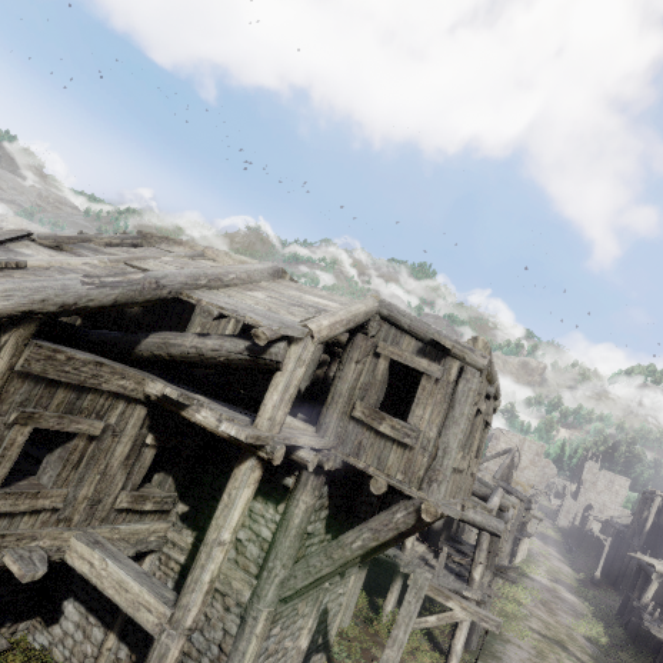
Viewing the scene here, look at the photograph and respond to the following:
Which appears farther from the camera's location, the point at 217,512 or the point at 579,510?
the point at 579,510

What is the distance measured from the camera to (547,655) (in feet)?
59.7

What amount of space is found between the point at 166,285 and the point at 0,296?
91.7 inches

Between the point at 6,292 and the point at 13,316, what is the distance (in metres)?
0.29

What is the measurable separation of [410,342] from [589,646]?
75.3 ft

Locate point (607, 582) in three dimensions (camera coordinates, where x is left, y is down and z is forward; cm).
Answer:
(-2954, 2689, 4752)

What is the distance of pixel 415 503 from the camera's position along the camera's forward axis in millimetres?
7673

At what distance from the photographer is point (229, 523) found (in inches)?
251

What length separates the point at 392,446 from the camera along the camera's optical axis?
323 inches

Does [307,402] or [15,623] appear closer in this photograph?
[15,623]

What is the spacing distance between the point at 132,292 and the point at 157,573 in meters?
5.81

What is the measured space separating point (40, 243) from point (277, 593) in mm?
8669

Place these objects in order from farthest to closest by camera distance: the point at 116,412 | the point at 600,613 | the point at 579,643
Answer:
1. the point at 600,613
2. the point at 579,643
3. the point at 116,412

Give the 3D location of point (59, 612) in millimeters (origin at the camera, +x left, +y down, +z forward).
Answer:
(5763, 5972, 9403)

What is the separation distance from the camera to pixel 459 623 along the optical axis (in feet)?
47.2

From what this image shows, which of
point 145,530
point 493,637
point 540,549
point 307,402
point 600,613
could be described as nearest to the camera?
point 145,530

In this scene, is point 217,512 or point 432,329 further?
point 432,329

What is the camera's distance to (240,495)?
646cm

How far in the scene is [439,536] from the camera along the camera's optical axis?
17584 mm

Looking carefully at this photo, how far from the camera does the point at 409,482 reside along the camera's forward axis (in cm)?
791

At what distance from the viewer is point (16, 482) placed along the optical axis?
6433mm

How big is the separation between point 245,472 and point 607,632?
31379 millimetres

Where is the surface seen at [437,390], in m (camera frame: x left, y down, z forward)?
(-1.92, 1.09, 8.20)
